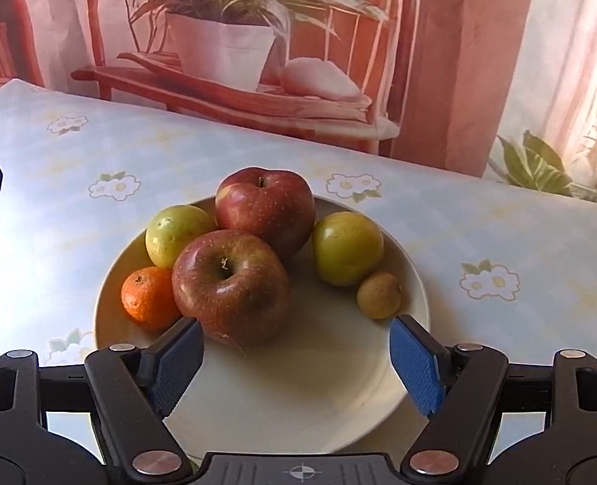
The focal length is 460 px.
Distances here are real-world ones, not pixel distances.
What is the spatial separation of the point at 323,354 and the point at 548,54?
371mm

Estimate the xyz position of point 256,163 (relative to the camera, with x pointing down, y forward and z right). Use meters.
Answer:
(-0.069, 0.409, -0.037)

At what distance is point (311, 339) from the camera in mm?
280

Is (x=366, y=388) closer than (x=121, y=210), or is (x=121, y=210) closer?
(x=366, y=388)

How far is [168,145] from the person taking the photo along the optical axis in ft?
1.390

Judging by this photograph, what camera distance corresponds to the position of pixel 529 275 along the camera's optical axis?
1.051 ft

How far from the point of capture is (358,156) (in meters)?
0.431

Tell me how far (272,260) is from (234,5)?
0.344 m

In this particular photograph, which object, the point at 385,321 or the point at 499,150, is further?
the point at 499,150

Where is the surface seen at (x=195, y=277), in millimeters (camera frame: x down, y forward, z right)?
(19, 246, -54)

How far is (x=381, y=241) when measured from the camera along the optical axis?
0.288 metres

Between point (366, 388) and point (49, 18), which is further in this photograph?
point (49, 18)

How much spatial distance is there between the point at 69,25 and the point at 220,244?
1.669 ft

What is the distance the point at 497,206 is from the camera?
377 millimetres

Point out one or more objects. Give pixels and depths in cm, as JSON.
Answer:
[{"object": "large red apple", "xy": [231, 289], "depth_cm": 23.9}, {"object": "yellow-green apple", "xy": [176, 231], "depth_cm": 28.2}, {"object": "mandarin", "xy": [149, 294], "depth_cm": 26.2}, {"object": "small brown fruit", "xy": [379, 294], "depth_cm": 27.8}, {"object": "plate", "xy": [318, 383], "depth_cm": 26.0}]

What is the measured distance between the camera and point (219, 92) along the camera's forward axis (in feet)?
1.810

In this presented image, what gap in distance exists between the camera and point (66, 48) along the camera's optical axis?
0.580 meters

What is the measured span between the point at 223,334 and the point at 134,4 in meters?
0.455
